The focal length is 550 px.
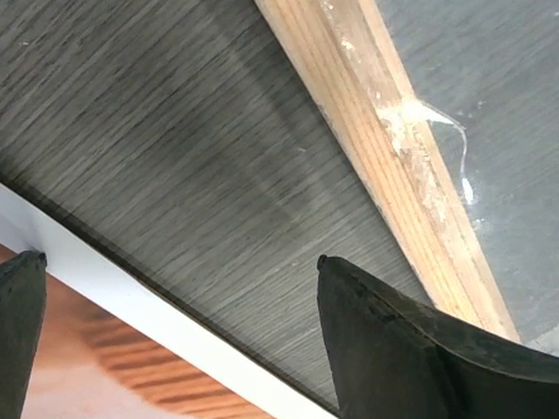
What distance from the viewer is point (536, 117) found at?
15.3 centimetres

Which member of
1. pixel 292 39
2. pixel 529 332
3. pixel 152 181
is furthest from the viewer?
pixel 529 332

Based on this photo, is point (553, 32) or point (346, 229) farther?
point (346, 229)

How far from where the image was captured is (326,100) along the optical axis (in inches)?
5.09

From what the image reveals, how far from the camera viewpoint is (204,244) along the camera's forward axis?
0.515 ft

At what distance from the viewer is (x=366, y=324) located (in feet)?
0.366

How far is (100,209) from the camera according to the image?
13.9 centimetres

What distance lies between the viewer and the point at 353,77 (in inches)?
5.08

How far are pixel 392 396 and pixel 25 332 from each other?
8.3 centimetres

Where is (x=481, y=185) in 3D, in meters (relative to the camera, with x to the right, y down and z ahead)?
(0.056, -0.007, 0.166)

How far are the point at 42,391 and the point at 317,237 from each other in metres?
0.110

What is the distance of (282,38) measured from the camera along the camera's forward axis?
11.8 centimetres

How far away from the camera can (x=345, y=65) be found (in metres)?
0.126

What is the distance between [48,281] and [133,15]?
0.266 ft

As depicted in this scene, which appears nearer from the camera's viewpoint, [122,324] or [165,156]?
[165,156]

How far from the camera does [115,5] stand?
0.106 meters

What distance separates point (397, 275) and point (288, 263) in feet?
0.127

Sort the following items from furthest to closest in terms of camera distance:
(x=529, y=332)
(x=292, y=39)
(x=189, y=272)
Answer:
(x=529, y=332) → (x=189, y=272) → (x=292, y=39)

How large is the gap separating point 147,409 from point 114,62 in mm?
139

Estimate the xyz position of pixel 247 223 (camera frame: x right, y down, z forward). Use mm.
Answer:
(-9, 4, 155)

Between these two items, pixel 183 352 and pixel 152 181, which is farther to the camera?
pixel 183 352

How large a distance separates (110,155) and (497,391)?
0.314 ft

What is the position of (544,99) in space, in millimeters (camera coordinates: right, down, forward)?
(66, -28, 149)
